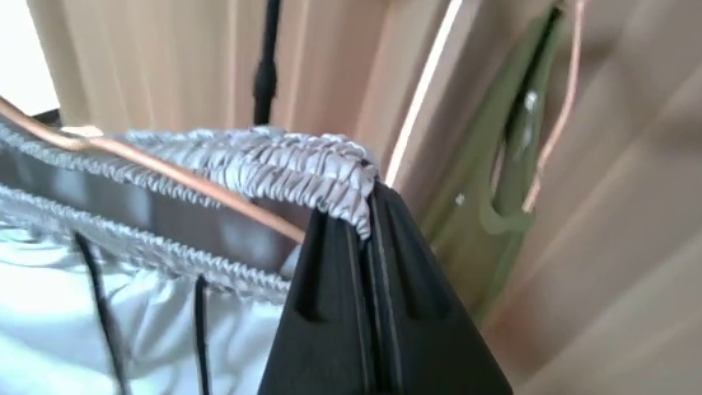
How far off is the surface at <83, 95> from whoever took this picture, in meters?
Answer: 1.129
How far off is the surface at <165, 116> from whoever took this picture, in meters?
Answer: 1.009
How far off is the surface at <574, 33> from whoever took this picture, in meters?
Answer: 0.420
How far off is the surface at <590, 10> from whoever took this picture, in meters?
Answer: 0.415
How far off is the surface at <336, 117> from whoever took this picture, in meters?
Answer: 0.713
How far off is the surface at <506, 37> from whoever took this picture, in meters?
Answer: 0.485
